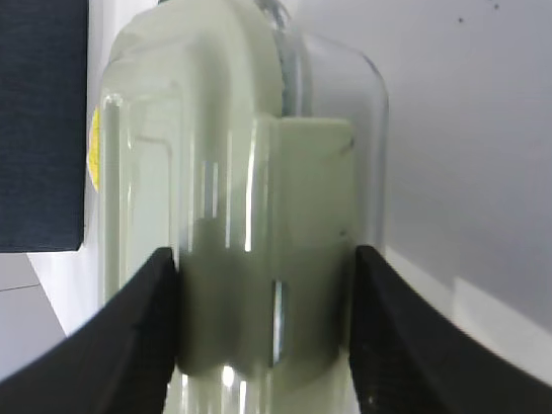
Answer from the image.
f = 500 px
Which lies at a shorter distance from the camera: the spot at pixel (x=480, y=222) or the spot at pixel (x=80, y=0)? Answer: the spot at pixel (x=480, y=222)
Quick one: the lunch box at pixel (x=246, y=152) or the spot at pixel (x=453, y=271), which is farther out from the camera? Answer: the spot at pixel (x=453, y=271)
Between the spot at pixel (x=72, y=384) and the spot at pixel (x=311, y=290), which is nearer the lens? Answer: the spot at pixel (x=72, y=384)
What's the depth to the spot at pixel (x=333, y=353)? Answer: 11.2 cm
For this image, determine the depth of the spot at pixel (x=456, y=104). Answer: 12.6 cm
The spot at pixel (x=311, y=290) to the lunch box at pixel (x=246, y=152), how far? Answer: 3.1 cm
